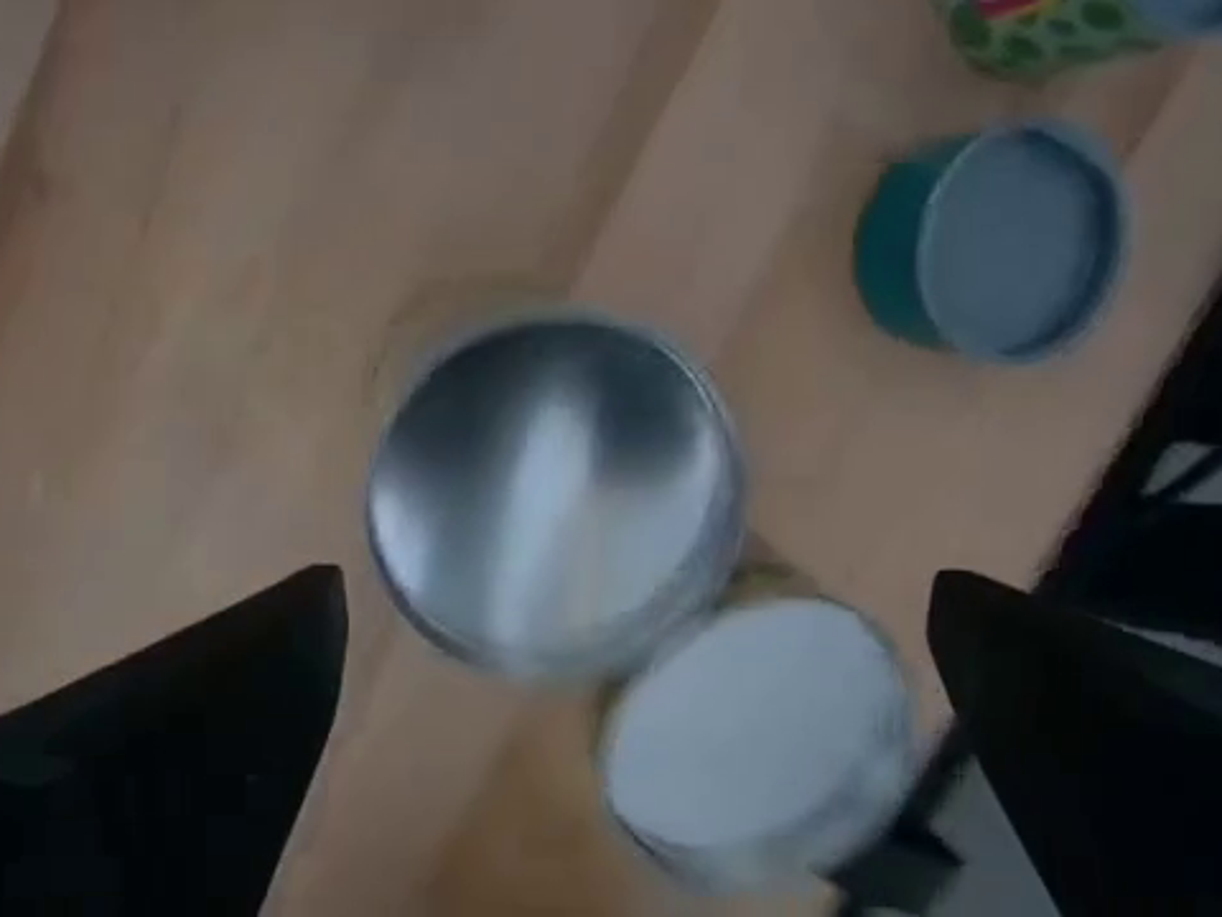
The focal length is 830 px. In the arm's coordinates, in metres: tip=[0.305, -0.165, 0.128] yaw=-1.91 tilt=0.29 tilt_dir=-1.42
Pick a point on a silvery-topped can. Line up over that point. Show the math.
Silvery-topped can: at (553, 492)
Going straight down, the gripper lands at: (576, 525)
Error right in the picture ≈ -0.004 m
Error up in the picture ≈ 0.006 m
Picture right, in the arm's axes = (cos(yaw), sin(yaw)) = (cos(-1.91), sin(-1.91)) = (-0.333, -0.943)
Picture up, in the arm's axes = (-sin(yaw), cos(yaw)) = (0.943, -0.333)
Move = error right × picture right + error up × picture up = -0.004 × (-0.333, -0.943) + 0.006 × (0.943, -0.333) = (0.007, 0.002) m
Goal = tip + move = (0.305, -0.165) + (0.007, 0.002) = (0.312, -0.163) m
Distance to move = √(0.007² + 0.002²) = 0.007 m
Lined up before moving (within 0.02 m)? 0.007 < 0.02, so yes
